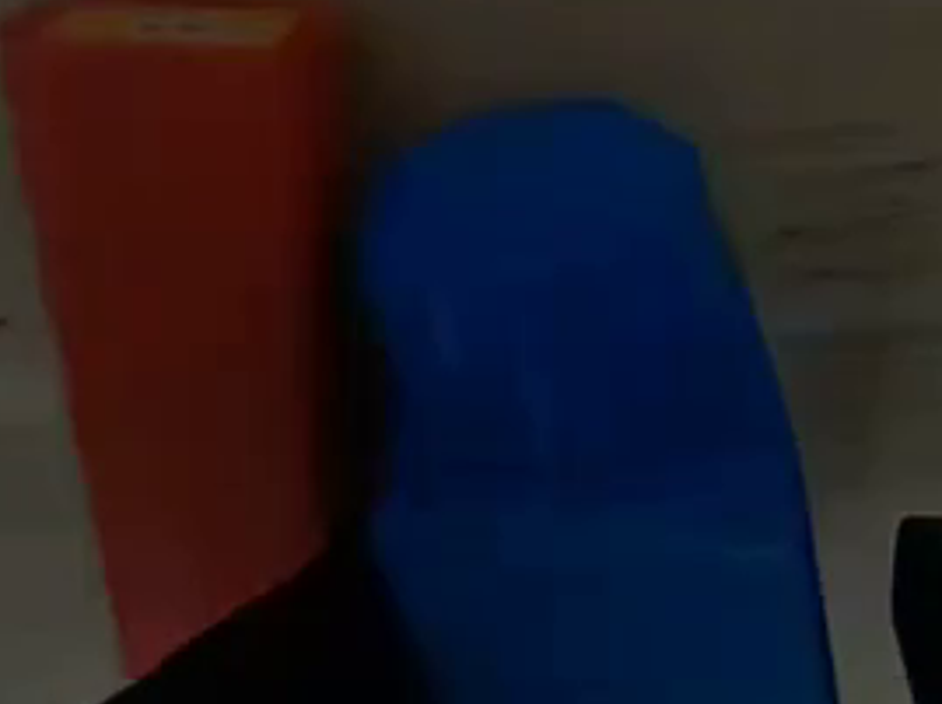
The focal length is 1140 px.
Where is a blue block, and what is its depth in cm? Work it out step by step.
Pixel: (600, 485)
Opposite edges: (371, 510), (793, 443)
Apparent size = √((793 − 371)² + (510 − 443)²) = 427 px
Actual size ≈ 3.3 cm
Depth = focal length × actual size ÷ apparent size = 1140 × 3.3 ÷ 427 = 8.8 cm
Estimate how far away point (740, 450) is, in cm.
8.5
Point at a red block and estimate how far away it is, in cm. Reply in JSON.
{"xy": [166, 302], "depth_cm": 9.4}
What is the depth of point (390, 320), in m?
0.088
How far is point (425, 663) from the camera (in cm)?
9.0
